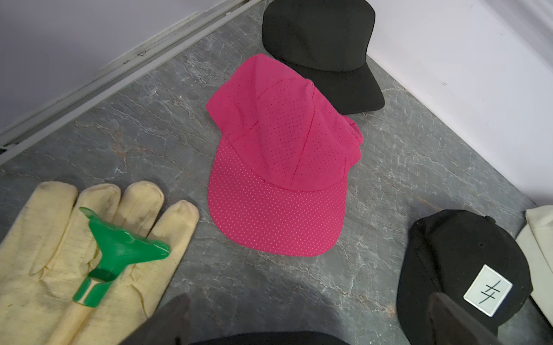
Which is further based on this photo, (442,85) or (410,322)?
(442,85)

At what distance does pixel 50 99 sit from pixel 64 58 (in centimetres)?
4.4

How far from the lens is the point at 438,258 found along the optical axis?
29.2 cm

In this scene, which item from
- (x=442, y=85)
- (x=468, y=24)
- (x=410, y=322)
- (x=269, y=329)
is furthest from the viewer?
(x=442, y=85)

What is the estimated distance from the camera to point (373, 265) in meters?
0.308

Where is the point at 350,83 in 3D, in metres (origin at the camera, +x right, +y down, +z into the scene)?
(0.124, -0.137, 0.386)

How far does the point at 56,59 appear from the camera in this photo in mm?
283

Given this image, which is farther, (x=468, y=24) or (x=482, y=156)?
(x=482, y=156)

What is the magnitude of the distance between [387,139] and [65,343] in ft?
1.449

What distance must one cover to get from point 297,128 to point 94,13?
25.4 centimetres

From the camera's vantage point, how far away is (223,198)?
28.2cm

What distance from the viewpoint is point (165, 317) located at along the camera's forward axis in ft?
0.292

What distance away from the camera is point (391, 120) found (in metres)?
0.414

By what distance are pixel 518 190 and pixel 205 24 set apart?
0.659 meters

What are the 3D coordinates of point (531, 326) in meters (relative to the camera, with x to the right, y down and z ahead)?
(0.403, 0.229, 0.338)

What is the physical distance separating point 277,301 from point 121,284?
0.486 ft

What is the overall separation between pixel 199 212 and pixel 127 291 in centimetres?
8.9

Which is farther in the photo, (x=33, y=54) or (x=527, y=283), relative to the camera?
(x=527, y=283)

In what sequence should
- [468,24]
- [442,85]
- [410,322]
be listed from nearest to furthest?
[410,322] < [468,24] < [442,85]

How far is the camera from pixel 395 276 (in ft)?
1.016

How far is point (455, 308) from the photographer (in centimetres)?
7.2

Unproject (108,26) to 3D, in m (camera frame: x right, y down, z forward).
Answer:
(-0.196, -0.162, 0.309)

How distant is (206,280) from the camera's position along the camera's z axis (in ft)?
0.846
